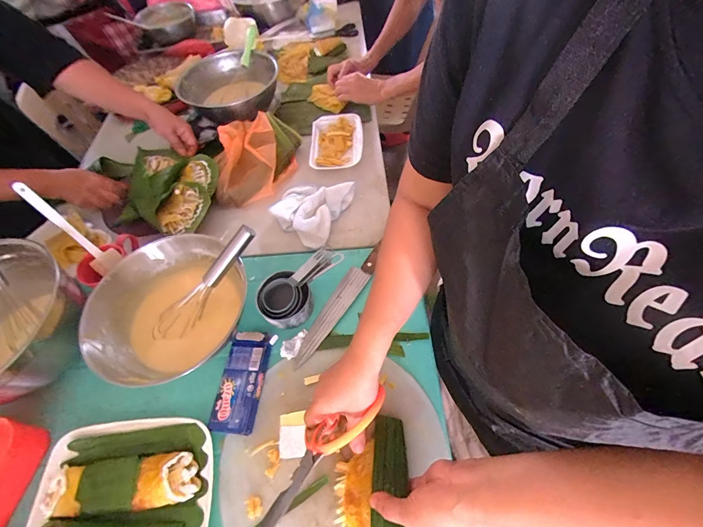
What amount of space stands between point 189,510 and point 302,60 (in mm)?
1113

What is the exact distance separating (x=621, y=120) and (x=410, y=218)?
0.231m

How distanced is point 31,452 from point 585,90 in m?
0.753

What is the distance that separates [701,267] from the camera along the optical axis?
149 mm

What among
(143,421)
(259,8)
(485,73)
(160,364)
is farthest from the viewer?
(259,8)

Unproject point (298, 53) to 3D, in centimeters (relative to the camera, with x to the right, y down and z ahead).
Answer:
(-16.5, -65.0, 100.2)

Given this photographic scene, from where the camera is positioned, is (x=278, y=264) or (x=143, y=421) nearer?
(x=143, y=421)

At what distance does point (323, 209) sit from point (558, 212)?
1.501 feet

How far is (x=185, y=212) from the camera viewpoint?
637 millimetres

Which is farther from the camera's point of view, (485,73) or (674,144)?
(485,73)

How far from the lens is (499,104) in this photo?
0.205 metres

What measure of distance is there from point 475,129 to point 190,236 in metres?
0.491

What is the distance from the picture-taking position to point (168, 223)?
611 mm

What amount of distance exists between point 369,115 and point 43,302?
0.792 m

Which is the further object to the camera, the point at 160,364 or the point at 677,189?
the point at 160,364

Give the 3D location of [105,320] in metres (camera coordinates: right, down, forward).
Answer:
(-0.390, 0.091, 0.512)

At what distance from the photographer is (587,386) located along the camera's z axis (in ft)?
0.531

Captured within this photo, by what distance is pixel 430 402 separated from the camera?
46.6 cm

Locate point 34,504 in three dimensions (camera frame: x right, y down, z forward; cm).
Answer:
(-42.8, 32.6, 43.7)

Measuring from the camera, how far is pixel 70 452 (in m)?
0.458

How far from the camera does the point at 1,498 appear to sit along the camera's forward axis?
1.460 feet

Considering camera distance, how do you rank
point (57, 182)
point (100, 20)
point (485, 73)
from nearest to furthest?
point (485, 73)
point (57, 182)
point (100, 20)

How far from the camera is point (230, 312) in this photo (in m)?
0.617
